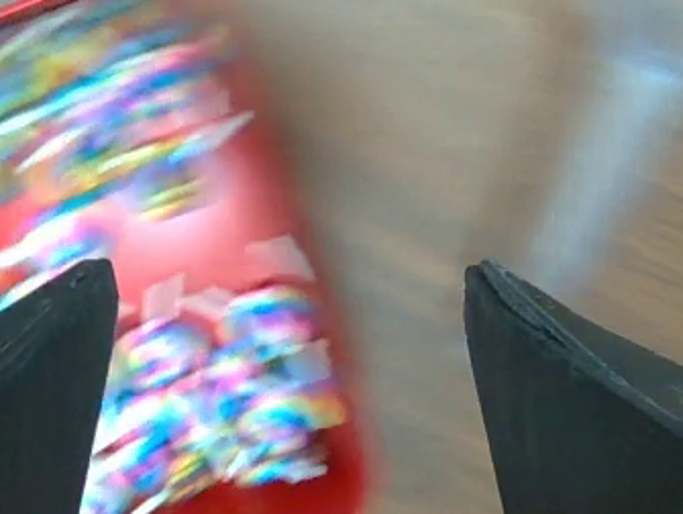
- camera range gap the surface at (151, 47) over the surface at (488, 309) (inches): 4.4
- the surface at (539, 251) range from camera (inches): 11.5
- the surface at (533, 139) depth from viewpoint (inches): 11.0
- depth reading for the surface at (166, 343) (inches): 11.2
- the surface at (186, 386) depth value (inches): 11.3
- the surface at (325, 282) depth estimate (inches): 11.5
